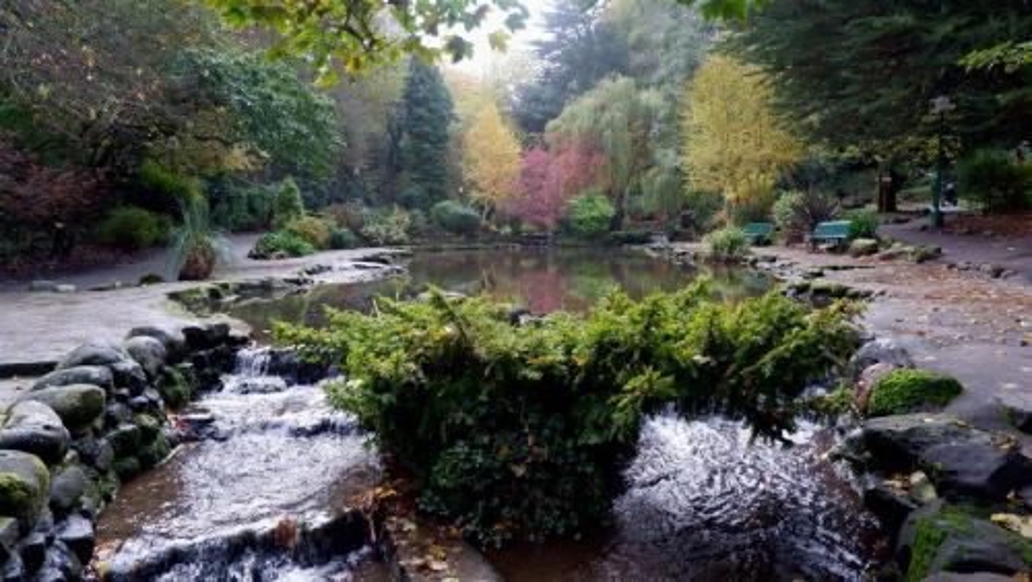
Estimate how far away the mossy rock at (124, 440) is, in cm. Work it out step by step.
Endpoints: (110, 444), (140, 431)
Physical size ≈ 23.7 cm
Apparent size = sqrt((140 - 110)^2 + (444 - 431)^2) = 33 px
Focal length ≈ 720 px
Depth = focal length * physical size / apparent size = 720 * 23.7 / 33 = 517.1 cm
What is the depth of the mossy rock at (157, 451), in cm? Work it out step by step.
Endpoints: (139, 462), (170, 440)
Physical size ≈ 29.0 cm
Apparent size = sqrt((170 - 139)^2 + (462 - 440)^2) = 38 px
Depth = focal length * physical size / apparent size = 720 * 29.0 / 38 = 549.5 cm
